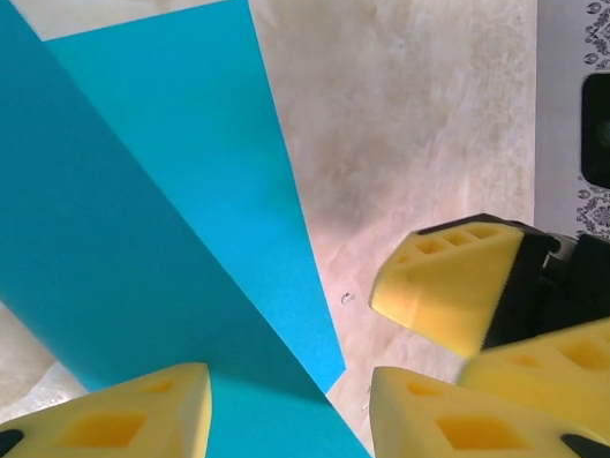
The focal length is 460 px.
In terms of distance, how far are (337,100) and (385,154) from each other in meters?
0.057

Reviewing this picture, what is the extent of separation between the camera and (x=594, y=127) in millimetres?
153

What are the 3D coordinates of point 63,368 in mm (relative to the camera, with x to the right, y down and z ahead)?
(-70, 41, 129)

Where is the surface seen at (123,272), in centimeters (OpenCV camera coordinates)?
(-3.7, 0.9, 9.1)

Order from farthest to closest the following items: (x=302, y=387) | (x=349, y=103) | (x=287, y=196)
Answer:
(x=349, y=103)
(x=287, y=196)
(x=302, y=387)

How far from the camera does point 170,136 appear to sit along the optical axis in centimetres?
14.9

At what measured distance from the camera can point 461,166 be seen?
0.370 metres

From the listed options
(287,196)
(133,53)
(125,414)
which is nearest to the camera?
(125,414)

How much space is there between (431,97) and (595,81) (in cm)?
17.0

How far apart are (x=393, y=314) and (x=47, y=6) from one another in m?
0.137

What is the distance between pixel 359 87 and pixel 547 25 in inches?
19.14

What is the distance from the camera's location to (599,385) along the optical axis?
9.0 centimetres

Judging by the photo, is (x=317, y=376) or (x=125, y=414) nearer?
(x=125, y=414)

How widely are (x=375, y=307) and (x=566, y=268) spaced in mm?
72

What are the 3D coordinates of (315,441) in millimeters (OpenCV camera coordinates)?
(2, 52, 112)

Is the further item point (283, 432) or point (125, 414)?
point (283, 432)

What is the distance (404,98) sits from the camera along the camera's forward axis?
10.98 inches

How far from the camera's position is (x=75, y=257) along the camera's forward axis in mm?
90

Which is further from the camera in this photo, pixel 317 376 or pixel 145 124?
pixel 317 376

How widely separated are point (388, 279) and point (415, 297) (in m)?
0.014

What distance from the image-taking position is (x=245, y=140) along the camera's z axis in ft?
0.578

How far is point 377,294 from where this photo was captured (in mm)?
149

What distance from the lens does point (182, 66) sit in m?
0.150
